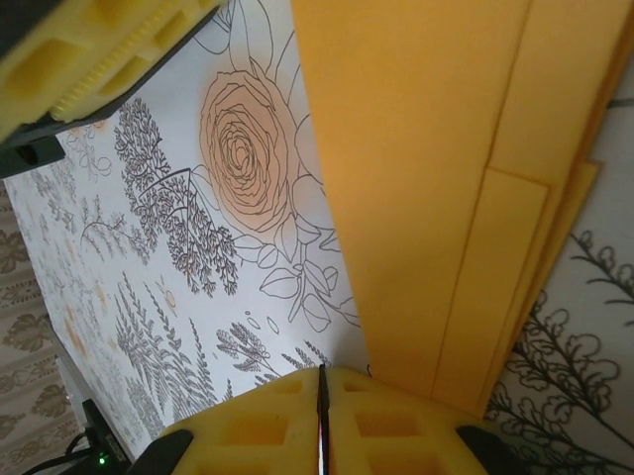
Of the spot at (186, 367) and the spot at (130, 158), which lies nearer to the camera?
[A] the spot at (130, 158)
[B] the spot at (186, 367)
[A]

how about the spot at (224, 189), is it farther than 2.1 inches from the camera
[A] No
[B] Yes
[B]

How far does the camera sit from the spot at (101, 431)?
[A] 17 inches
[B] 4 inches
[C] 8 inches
[A]

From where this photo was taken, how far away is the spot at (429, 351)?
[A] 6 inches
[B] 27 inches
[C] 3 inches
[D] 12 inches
[C]

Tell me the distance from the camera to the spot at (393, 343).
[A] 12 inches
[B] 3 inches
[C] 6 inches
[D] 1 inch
[B]

